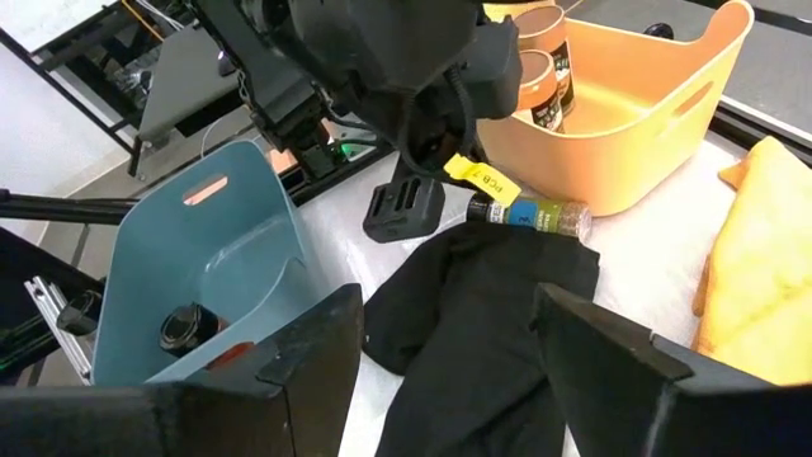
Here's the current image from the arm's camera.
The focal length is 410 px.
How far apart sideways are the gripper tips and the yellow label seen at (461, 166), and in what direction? right 0.020m
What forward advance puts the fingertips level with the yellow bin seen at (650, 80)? 0.336m
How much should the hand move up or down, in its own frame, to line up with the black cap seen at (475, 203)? down 0.059m
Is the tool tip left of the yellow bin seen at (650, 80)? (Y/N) Y
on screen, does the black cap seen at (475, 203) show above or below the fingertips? above
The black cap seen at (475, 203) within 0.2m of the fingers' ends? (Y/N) N
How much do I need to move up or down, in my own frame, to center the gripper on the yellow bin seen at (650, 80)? up 0.051m
